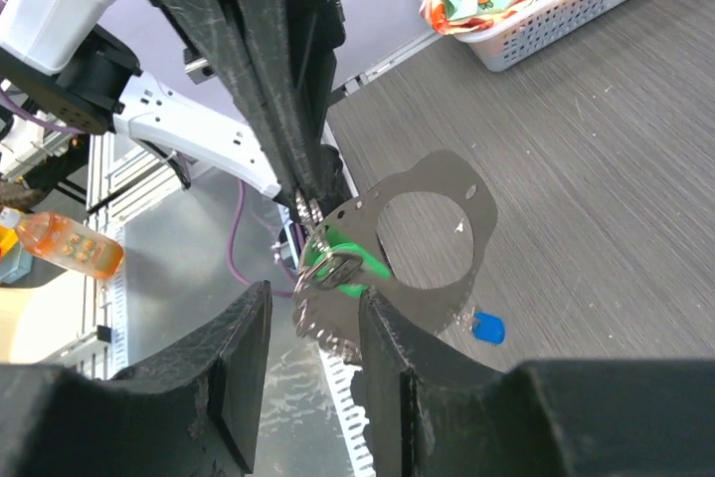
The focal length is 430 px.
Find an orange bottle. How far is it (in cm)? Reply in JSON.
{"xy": [56, 238], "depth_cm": 70.8}
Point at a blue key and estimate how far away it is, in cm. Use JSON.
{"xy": [489, 328], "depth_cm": 46.6}
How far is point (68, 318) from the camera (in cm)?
83.6
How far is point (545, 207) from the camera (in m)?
0.499
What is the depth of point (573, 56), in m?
0.560
